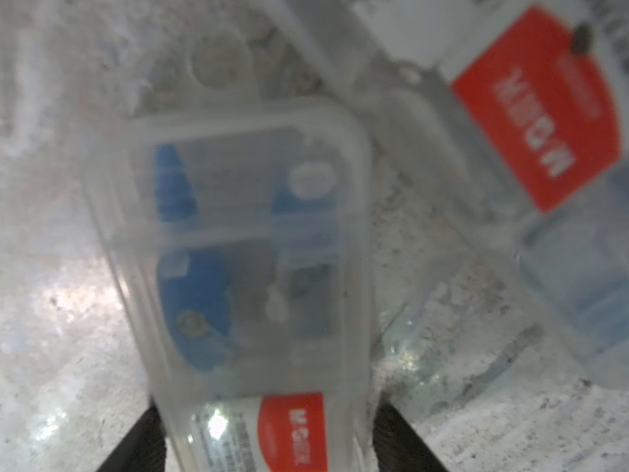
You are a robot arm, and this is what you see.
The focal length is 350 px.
What's the depth of the surface at (452, 363) in this frame? Give it in centimetres.
9.7 cm

What's the depth of the surface at (398, 353) in this frame? Give it in centimetres.
9.3 cm

What's the depth of the surface at (455, 456) in this frame? Give it in centimetres.
11.5 cm

What's the depth of the surface at (262, 82) in this frame? Give it in centimetres.
6.0 cm

What's the depth of the surface at (448, 307) in this frame? Give it in centimetres.
8.9 cm

What's the depth of the surface at (95, 140) in this frame? Give it in centimetres.
5.9 cm

How far away from the viewer does the surface at (272, 90) sit? Give it in centimetres.
6.1 cm

Report the point-to-point distance between the surface at (95, 140) and the surface at (452, 363). Give it in centimetres.
9.6 cm

